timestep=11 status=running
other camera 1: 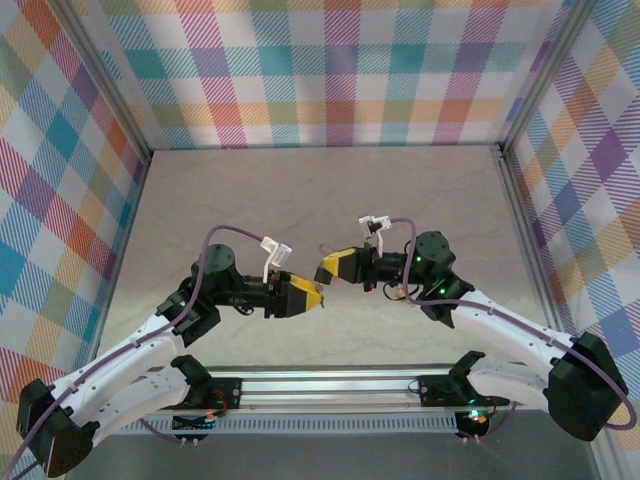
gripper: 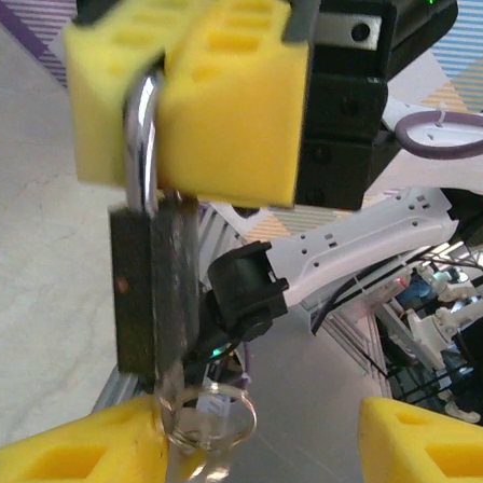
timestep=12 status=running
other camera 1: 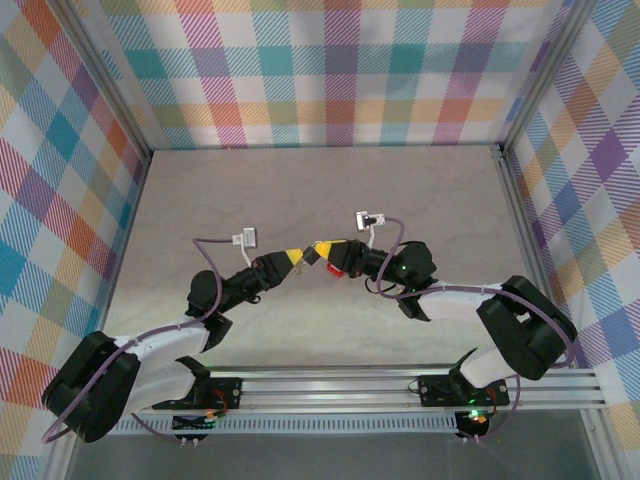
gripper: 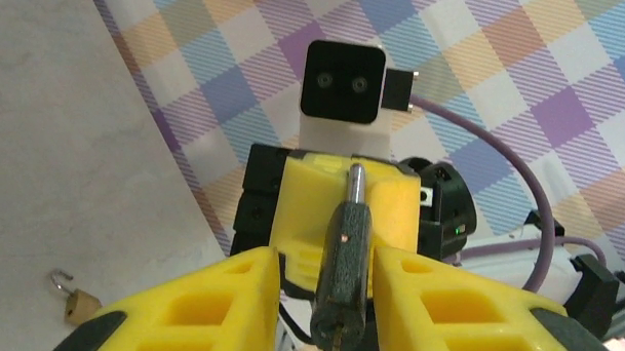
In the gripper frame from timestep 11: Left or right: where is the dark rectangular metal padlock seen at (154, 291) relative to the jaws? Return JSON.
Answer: {"value": "left"}
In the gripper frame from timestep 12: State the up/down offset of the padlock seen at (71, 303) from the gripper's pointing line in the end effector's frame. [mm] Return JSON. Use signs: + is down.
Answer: {"down_mm": 211}
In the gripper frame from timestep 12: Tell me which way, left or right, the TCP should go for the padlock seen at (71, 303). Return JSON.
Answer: {"value": "left"}
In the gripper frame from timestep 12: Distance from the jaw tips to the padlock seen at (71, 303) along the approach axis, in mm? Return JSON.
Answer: {"value_mm": 161}
